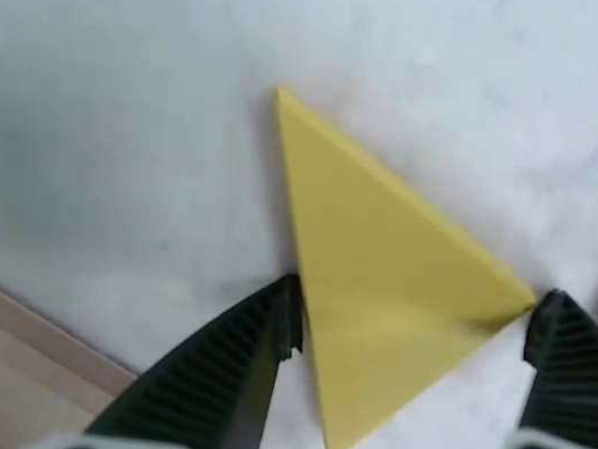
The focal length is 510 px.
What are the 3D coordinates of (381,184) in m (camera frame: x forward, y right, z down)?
(0.102, 0.016, -0.008)

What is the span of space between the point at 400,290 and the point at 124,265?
65mm

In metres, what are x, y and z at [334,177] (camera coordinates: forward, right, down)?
(0.102, 0.007, -0.009)

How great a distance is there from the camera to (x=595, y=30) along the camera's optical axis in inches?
3.55

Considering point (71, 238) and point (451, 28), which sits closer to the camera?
point (451, 28)

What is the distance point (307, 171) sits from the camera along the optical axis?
0.101 metres

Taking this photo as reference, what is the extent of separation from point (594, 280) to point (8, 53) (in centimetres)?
13.1

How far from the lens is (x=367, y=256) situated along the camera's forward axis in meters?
0.109

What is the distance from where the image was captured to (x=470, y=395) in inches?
5.26

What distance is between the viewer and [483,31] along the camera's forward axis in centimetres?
9.2

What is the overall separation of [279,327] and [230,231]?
0.024 m

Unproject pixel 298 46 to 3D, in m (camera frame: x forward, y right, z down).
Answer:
(0.096, 0.000, -0.033)

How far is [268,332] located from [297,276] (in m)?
0.016

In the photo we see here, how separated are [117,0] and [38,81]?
24mm

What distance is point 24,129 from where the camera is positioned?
0.109 m

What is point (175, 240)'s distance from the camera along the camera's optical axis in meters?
0.119

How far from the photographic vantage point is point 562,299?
110 mm

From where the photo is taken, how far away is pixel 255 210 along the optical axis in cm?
11.4

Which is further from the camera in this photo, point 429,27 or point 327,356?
point 327,356

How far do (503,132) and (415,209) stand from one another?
0.022m

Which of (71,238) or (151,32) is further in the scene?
(71,238)
